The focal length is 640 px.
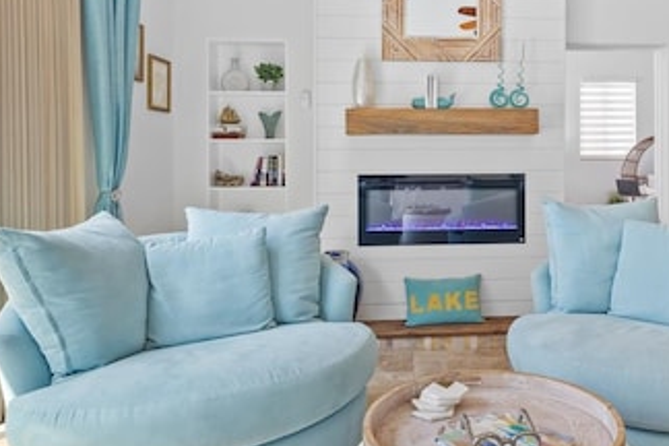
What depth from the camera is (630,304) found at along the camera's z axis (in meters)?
2.24

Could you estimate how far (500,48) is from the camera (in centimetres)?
427

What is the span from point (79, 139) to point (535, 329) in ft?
7.74

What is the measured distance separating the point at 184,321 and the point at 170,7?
118 inches

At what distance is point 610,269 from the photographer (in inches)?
93.4

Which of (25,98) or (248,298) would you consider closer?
(248,298)

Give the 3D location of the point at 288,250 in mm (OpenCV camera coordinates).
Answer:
(-161, 105, 2558)

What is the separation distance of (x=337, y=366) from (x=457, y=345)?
6.55 ft

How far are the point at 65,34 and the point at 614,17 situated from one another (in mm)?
3532

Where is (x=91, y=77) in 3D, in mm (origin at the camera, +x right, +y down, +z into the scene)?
(-1145, -717, 3427)

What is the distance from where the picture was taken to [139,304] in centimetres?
230

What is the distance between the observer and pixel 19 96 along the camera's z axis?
3009 mm

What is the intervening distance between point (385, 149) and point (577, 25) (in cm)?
172

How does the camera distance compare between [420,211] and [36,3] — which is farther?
[420,211]

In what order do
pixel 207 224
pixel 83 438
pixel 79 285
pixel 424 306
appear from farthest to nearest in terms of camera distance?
pixel 424 306 → pixel 207 224 → pixel 79 285 → pixel 83 438

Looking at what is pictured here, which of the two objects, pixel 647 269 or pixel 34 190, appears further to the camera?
pixel 34 190

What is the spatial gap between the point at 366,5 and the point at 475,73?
870mm

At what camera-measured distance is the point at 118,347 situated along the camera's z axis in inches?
86.6

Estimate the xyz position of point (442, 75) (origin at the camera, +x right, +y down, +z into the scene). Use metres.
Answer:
(0.76, -1.02, 4.34)

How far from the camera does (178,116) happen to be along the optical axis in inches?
188

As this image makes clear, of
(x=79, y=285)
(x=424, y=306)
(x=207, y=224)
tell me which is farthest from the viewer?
(x=424, y=306)

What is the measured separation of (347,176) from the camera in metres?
4.40

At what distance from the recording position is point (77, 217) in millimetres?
3336
